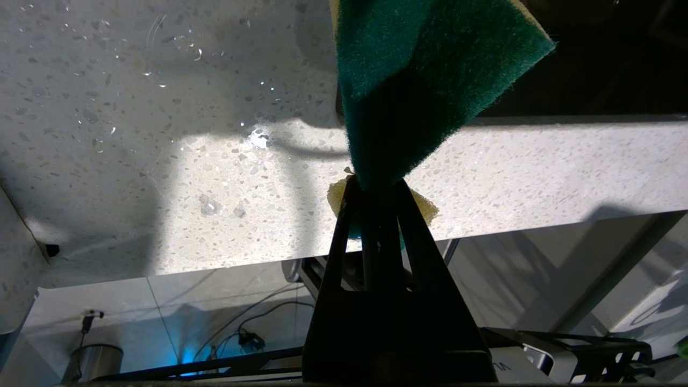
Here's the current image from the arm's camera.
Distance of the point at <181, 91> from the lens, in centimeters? 15.6 cm
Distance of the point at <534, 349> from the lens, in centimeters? 45.9 cm
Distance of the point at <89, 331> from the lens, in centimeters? 131.5 cm
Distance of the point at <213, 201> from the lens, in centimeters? 19.7 cm
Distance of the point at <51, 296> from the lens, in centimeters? 124.1 cm
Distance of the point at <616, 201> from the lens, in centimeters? 30.9 cm
